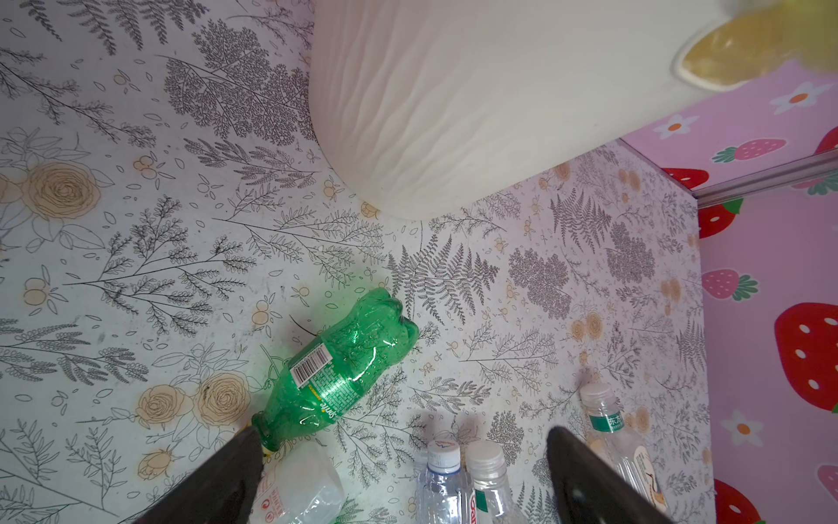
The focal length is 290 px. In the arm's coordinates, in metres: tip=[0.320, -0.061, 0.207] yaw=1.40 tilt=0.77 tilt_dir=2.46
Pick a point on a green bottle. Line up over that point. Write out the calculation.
Green bottle: pixel (333, 372)
Spot straight below the gripper: (323, 382)
Error right in the image ≈ 0.007 m
Error up in the image ≈ 0.006 m
Image right, in the arm's axes = (cos(yaw), sin(yaw)) = (cos(1.40), sin(1.40)) = (0.170, 0.985)
Image up, in the arm's axes = (-sin(yaw), cos(yaw)) = (-0.985, 0.170)
Move = error right * image right + error up * image up = 0.007 * (0.170, 0.985) + 0.006 * (-0.985, 0.170) = (-0.005, 0.008) m
Goal = tip + move = (0.320, -0.061) + (-0.005, 0.008) = (0.315, -0.053) m
Length of the move = sqrt((-0.005)^2 + 0.008^2) = 0.009 m
Lined up before moving (within 0.02 m)? 0.009 < 0.02, so yes
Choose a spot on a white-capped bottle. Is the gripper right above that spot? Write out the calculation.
White-capped bottle: pixel (615, 441)
Spot straight below the gripper: (323, 382)
Error right in the image ≈ 0.387 m
Error up in the image ≈ -0.100 m
Image right, in the arm's axes = (cos(yaw), sin(yaw)) = (cos(1.40), sin(1.40)) = (0.170, 0.985)
Image up, in the arm's axes = (-sin(yaw), cos(yaw)) = (-0.985, 0.170)
Move = error right * image right + error up * image up = 0.387 * (0.170, 0.985) + (-0.100) * (-0.985, 0.170) = (0.164, 0.364) m
Goal = tip + move = (0.320, -0.061) + (0.164, 0.364) = (0.484, 0.303) m
Length of the move = sqrt(0.164^2 + 0.364^2) = 0.399 m
Lined up (within 0.02 m)? 0.399 >= 0.02, so no
